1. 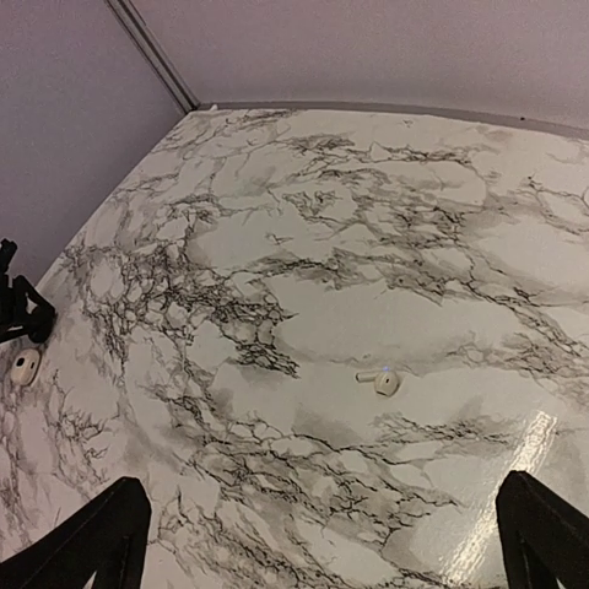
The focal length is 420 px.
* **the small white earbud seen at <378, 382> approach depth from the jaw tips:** 16.6 cm.
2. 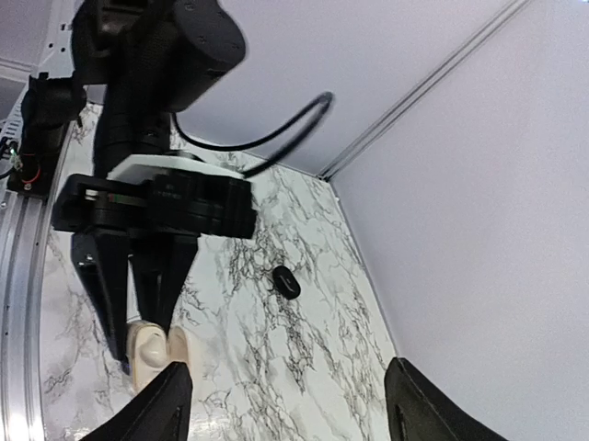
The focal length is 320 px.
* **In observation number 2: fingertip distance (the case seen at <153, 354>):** 10.4 cm.
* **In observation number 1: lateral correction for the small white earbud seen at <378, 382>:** Right.
